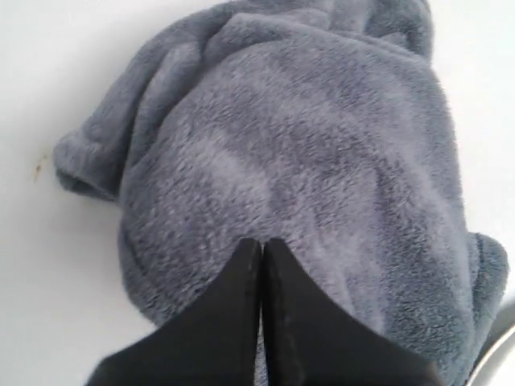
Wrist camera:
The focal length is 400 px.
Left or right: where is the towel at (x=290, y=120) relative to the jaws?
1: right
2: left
1: right
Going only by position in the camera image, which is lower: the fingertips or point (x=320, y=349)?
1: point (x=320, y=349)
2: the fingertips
1: point (x=320, y=349)
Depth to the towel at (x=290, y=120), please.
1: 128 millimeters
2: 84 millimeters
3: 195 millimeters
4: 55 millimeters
3: 195 millimeters
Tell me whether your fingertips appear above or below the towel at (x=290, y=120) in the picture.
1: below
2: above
1: below
